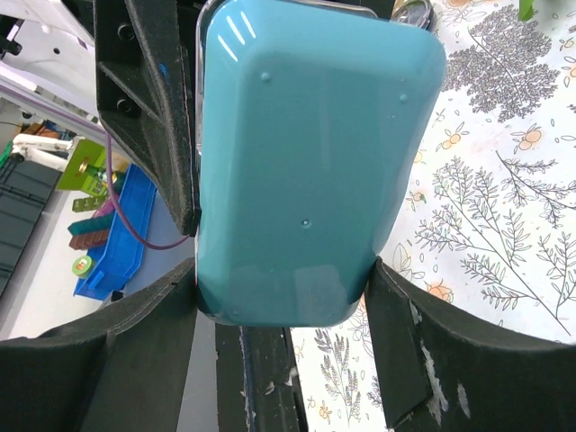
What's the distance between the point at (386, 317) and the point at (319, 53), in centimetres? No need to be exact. 8
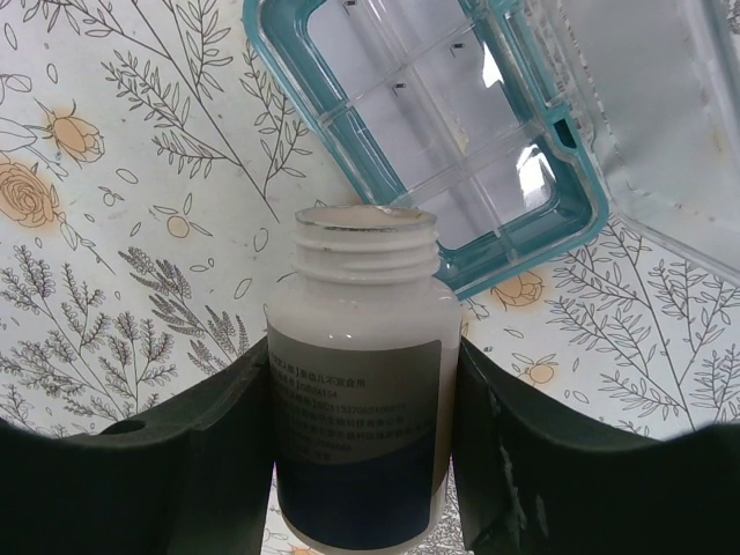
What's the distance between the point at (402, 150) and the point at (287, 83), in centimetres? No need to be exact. 4
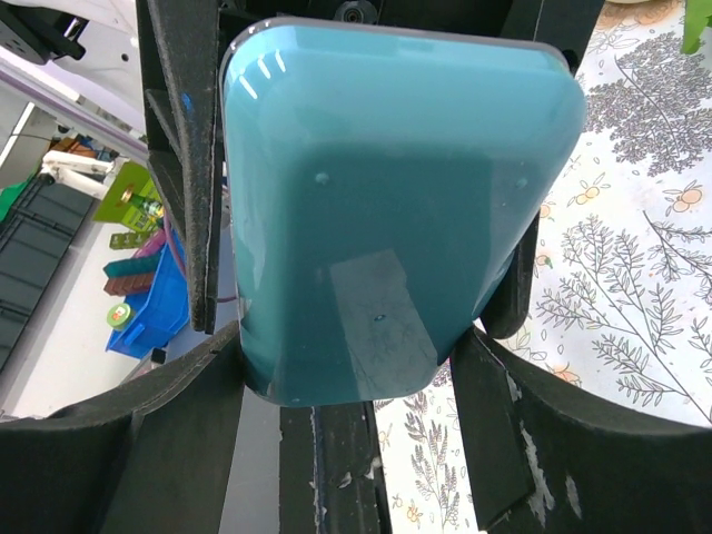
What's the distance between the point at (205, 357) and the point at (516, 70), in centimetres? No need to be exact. 9
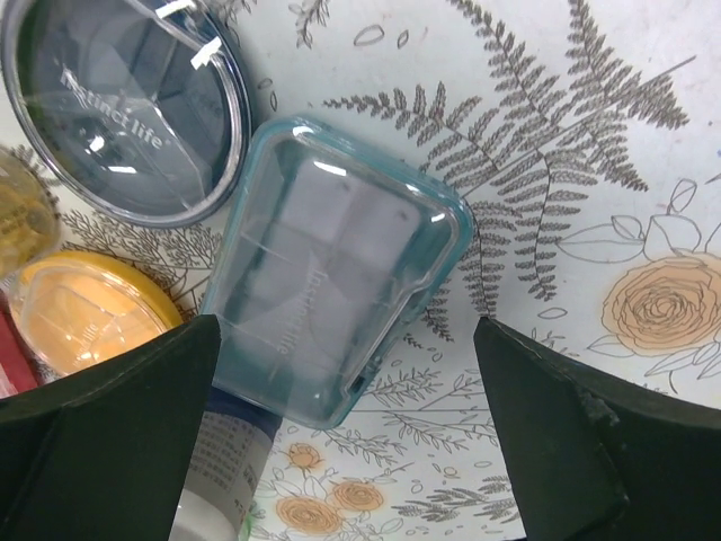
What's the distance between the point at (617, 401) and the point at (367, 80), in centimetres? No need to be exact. 10
